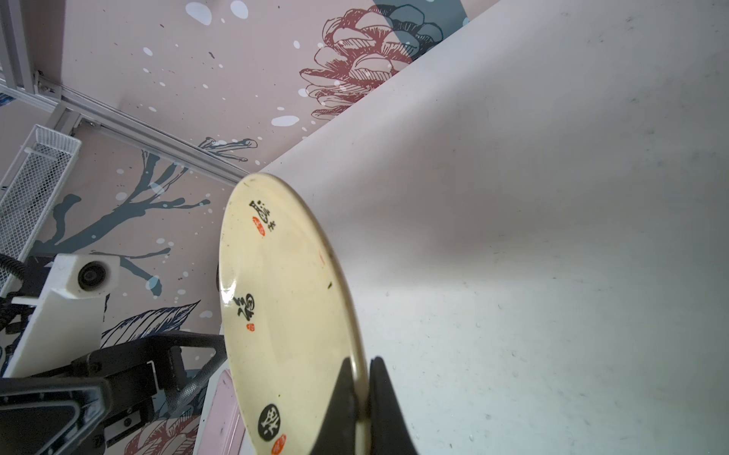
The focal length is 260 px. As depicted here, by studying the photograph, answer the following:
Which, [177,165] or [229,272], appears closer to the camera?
[229,272]

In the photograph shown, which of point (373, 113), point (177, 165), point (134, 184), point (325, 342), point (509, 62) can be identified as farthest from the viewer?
point (177, 165)

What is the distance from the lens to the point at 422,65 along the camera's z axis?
36.5 cm

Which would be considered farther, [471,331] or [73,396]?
[471,331]

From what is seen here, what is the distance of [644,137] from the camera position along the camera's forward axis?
18.3cm

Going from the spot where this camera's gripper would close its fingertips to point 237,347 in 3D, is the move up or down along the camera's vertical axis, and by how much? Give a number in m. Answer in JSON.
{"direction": "down", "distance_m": 0.032}

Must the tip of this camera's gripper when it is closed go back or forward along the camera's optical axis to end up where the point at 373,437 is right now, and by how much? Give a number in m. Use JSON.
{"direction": "back", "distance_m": 0.030}

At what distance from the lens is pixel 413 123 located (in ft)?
1.122

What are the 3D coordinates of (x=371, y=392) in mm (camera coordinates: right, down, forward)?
(2, 47, 76)

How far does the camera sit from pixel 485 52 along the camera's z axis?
295 mm

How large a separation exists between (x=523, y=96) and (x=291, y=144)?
482mm

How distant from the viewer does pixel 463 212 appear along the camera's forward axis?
0.852 feet

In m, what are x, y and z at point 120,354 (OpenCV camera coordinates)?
(-0.197, 0.099, 0.207)

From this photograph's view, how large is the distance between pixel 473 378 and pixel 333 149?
381 millimetres

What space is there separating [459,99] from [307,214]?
0.279 meters

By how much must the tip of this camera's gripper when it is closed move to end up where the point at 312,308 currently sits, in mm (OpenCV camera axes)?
(-24, -11, 32)

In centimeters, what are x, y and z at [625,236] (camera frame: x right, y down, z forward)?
(18.0, 0.8, 17.5)

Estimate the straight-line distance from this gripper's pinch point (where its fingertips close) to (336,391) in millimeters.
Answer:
20

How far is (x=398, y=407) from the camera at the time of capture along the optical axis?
0.229ft

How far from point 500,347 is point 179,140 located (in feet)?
2.446

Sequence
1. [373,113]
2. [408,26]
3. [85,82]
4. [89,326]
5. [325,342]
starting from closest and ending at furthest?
1. [325,342]
2. [89,326]
3. [408,26]
4. [373,113]
5. [85,82]

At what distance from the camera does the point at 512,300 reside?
0.688 ft

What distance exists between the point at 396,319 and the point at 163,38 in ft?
1.720

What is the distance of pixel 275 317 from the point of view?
0.522 ft

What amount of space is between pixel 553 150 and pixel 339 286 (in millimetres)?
234

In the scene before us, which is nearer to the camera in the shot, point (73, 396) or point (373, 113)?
point (73, 396)

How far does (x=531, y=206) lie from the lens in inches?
8.65
